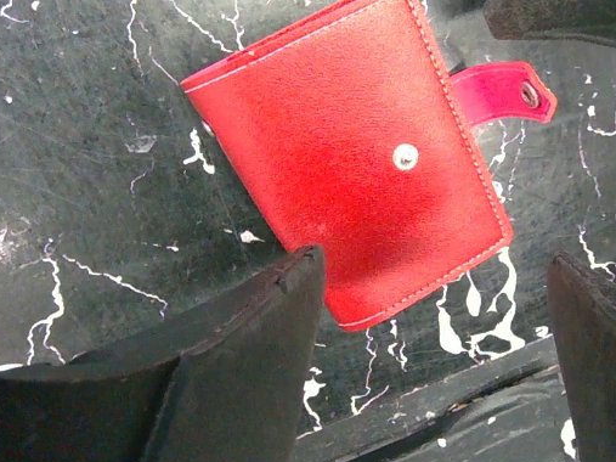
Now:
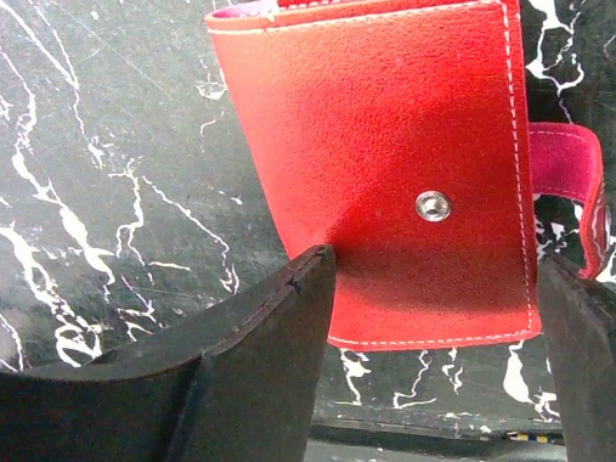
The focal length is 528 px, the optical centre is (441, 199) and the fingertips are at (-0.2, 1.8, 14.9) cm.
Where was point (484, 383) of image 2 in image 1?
[424, 349]
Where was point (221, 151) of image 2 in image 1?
[154, 201]
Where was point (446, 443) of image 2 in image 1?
[402, 443]
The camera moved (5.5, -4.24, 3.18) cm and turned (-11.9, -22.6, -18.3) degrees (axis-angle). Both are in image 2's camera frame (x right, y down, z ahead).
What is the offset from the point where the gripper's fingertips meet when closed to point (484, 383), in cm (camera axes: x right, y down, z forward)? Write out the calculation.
Match in image 1: (424, 349)
Lens distortion: small
Corrected for the turn = (424, 349) rotated by (11.9, 22.6, 18.3) degrees = (604, 261)
Disparity in y = 261 - 383 = -122 px
Pixels from centre = 261 - 199 = 62 px
Depth = (focal length * move down - pixels from centre * move ahead) / disparity = (528 * (-4.24) - 62 * 3.18) / (-122) = (-2238.72 - 197.16) / (-122) = -2435.88 / (-122) = 20.0 cm
Right of the camera = (x - centre x) * depth / focal length = (484 - 441) * 20.0 / 528 = 1.6 cm
Down from the camera = (y - centre y) * depth / focal length = (383 - 199) * 20.0 / 528 = 7.0 cm
From the fingertips = (right, down, depth) - fingertips = (1.6, 7.0, 20.0) - (-0.2, 1.8, 14.9) = (1.8, 5.2, 5.1) cm
Between the fingers? no
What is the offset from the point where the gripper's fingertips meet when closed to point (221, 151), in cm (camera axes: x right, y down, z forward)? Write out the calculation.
Match in image 1: (154, 201)
Lens distortion: small
Corrected for the turn = (154, 201) rotated by (11.9, 22.6, 18.3) degrees = (408, 44)
Disparity in x = 408 - 221 = 187 px
Pixels from centre = 408 - 441 = -33 px
Depth = (focal length * move right - pixels from centre * move ahead) / disparity = (528 * 5.5 - (-33) * 3.18) / 187 = (2904 - (-104.94)) / 187 = 3008.94 / 187 = 16.1 cm
Right of the camera = (x - centre x) * depth / focal length = (221 - 441) * 16.1 / 528 = -6.7 cm
Down from the camera = (y - centre y) * depth / focal length = (151 - 199) * 16.1 / 528 = -1.5 cm
From the fingertips = (right, down, depth) - fingertips = (-6.7, -1.5, 16.1) - (-0.2, 1.8, 14.9) = (-6.5, -3.3, 1.2) cm
Between the fingers? no
